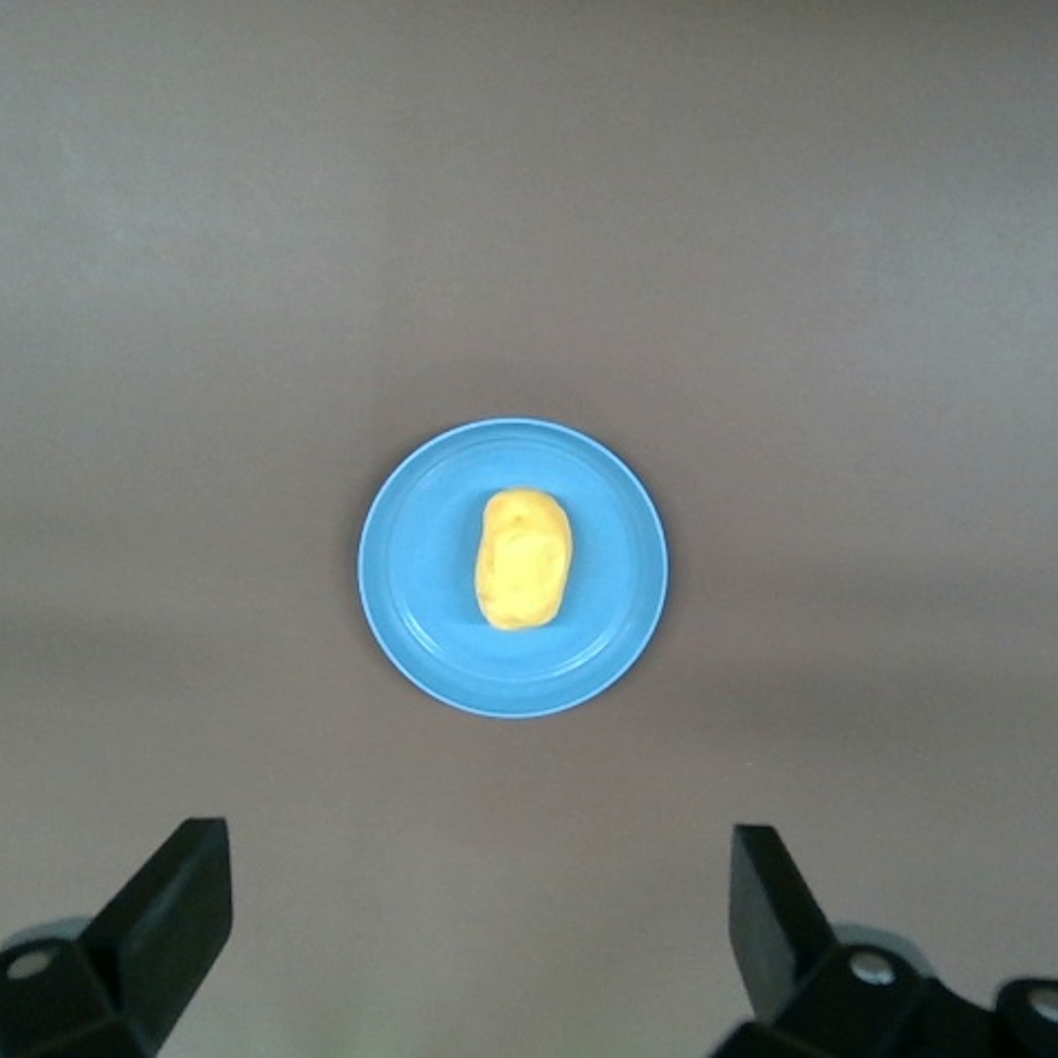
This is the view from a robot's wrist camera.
If one were laid flat on top of the other, which could end up completely hidden from above, the potato or the plate at pixel (419, 541)?
Answer:
the potato
Answer true or false: the plate at pixel (419, 541) would be the shorter one if set beside the potato.
Answer:
false
